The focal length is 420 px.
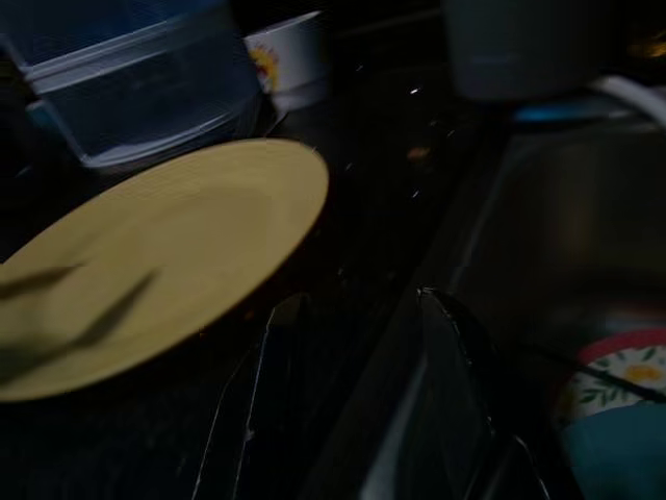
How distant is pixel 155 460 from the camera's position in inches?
5.42

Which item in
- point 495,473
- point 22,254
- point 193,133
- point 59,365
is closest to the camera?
point 495,473

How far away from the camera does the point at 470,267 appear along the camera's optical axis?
9.18 inches

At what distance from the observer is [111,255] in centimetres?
26.9

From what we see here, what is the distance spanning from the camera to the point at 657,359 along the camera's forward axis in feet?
1.063

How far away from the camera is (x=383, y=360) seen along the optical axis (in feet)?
0.534

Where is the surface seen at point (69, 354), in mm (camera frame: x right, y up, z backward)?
(-120, -52, -190)

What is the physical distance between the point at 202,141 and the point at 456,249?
12.46 inches

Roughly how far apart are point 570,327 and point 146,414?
345 millimetres

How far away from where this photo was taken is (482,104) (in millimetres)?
322

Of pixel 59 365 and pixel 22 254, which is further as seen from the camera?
pixel 22 254

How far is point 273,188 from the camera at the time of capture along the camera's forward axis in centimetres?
26.9

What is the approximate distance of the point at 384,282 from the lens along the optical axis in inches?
7.37

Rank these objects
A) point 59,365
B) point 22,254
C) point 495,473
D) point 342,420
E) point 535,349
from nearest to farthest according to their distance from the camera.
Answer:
point 495,473
point 342,420
point 59,365
point 22,254
point 535,349

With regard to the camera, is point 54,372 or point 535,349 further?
point 535,349

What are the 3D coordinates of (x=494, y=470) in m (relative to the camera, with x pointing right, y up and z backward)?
(0.024, -0.035, -0.063)

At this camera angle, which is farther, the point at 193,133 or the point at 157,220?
the point at 193,133

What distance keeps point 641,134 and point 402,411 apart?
0.274m

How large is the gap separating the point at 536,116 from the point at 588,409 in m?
0.224

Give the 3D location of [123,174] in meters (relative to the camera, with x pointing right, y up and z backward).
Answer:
(-0.219, 0.070, -0.438)

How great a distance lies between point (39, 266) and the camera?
261mm

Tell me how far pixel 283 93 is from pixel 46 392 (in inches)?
14.15

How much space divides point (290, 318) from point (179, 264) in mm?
168
